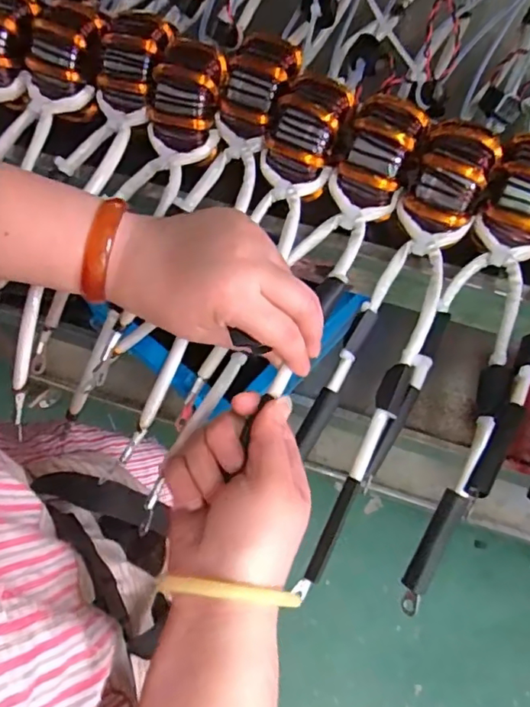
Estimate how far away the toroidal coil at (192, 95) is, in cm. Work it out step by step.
Edge pixels: (198, 41), (170, 148)
Physical span ≈ 7.8 cm
Apparent span = √((198 − 170)² + (148 − 41)²) = 111 px
Focal length ≈ 550 px
Depth = focal length × physical span / apparent span = 550 × 7.8 / 111 = 38.6 cm
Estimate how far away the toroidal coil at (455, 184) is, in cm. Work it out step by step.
Edge pixels: (467, 122), (412, 240)
Physical span ≈ 8.6 cm
Apparent span = √((467 − 412)² + (240 − 122)²) = 130 px
Depth = focal length × physical span / apparent span = 550 × 8.6 / 130 = 36.4 cm
